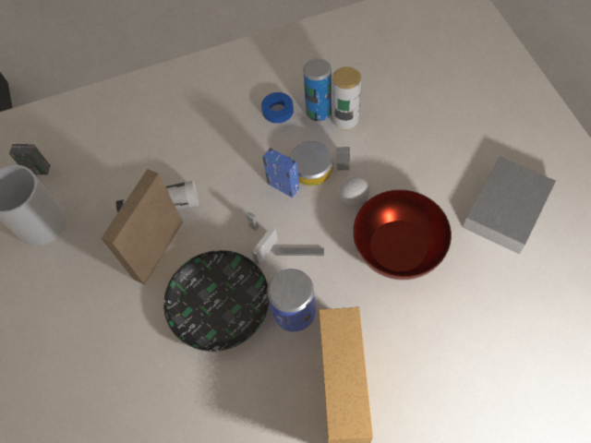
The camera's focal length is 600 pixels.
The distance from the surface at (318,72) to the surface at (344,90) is 6.2 cm.
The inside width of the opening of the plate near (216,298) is 18.1 cm.
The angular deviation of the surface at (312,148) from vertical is 90 deg.
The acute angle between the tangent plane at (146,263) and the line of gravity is 0 deg.
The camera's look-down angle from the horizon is 62 deg.
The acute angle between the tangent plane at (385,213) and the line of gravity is 44 deg.
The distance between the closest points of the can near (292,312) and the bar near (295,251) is 7.0 cm.
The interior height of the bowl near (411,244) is 5.7 cm.
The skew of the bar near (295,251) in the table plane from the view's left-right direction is 2 deg.
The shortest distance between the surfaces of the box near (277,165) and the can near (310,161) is 0.9 cm.
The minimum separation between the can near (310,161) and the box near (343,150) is 0.7 cm.
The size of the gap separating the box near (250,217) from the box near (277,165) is 8.6 cm.
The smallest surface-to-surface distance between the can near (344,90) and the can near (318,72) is 0.6 cm.
